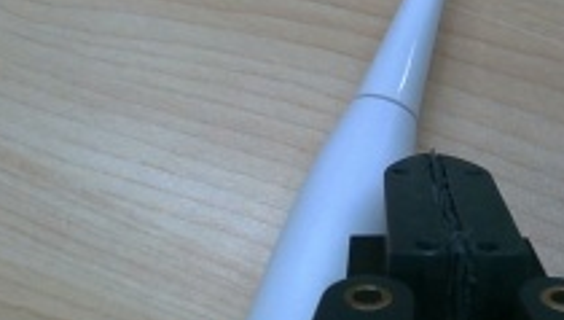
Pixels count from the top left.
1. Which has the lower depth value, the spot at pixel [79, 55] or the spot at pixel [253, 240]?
spot at pixel [253, 240]
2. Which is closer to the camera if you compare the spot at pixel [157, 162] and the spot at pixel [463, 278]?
spot at pixel [463, 278]
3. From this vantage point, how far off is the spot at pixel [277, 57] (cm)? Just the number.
16.2
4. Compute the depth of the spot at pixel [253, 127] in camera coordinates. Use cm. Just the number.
15.4
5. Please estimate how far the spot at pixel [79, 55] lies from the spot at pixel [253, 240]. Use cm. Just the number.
7.9
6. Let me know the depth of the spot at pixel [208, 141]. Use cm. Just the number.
15.5
